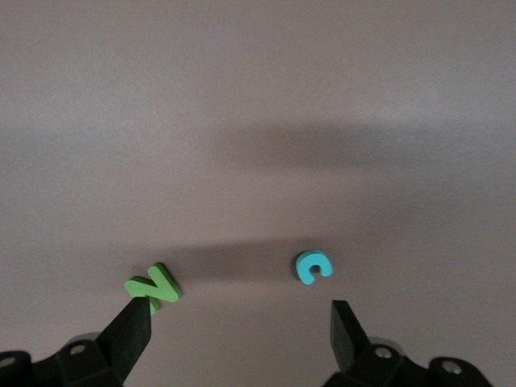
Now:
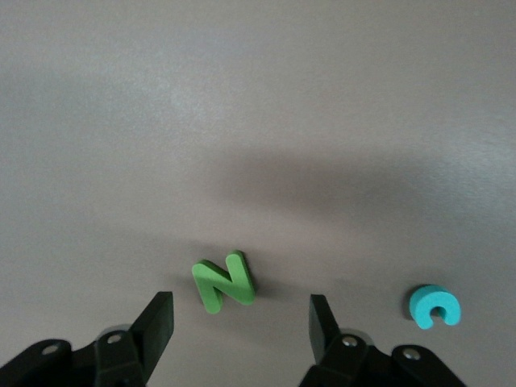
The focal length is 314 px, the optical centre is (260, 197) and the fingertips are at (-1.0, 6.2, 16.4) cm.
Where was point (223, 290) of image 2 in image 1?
[153, 295]
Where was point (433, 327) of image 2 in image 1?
[315, 281]
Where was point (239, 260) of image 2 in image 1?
[159, 270]
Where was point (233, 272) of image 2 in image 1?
[156, 279]
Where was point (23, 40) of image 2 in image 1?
out of view
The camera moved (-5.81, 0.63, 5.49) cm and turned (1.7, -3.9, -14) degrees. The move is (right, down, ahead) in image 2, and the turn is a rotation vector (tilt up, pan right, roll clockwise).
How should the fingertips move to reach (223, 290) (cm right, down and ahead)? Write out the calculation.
Same point in image 1: (153, 295)
Lens distortion: small
Corrected for the turn = (153, 295) rotated by (-1.7, 3.9, 14) degrees = (154, 277)
Disparity in x = 154 - 223 = -69 px
Pixels from centre = 154 - 260 = -106 px
Depth = (focal length * move right - pixels from centre * move ahead) / disparity = (314 * (-5.81) - (-106) * 5.49) / (-69) = (-1824.34 - (-581.94)) / (-69) = -1242.4 / (-69) = 18.0 cm
Right of the camera = (x - centre x) * depth / focal length = (223 - 260) * 18.0 / 314 = -2.1 cm
Down from the camera = (y - centre y) * depth / focal length = (290 - 197) * 18.0 / 314 = 5.3 cm
Offset = (right, down, depth) - fingertips = (-2.1, 5.3, 18.0) - (-1.0, 6.2, 16.4) = (-1.1, -0.9, 1.6) cm
Would closing now pinch that exact spot? no
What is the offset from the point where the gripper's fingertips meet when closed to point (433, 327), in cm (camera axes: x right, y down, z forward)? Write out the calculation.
Same point in image 1: (315, 281)
Lens distortion: small
Corrected for the turn = (315, 281) rotated by (-1.7, 3.9, 14) degrees = (314, 306)
Disparity in x = 314 - 433 = -119 px
Pixels from centre = 314 - 260 = 54 px
Depth = (focal length * move right - pixels from centre * move ahead) / disparity = (314 * (-5.81) - 54 * 5.49) / (-119) = (-1824.34 - 296.46) / (-119) = -2120.8 / (-119) = 17.8 cm
Right of the camera ≈ 9.9 cm
Down from the camera ≈ 7.5 cm
Offset = (right, down, depth) - fingertips = (9.9, 7.5, 17.8) - (-1.0, 6.2, 16.4) = (10.9, 1.3, 1.4) cm
Would closing now pinch that exact spot? no
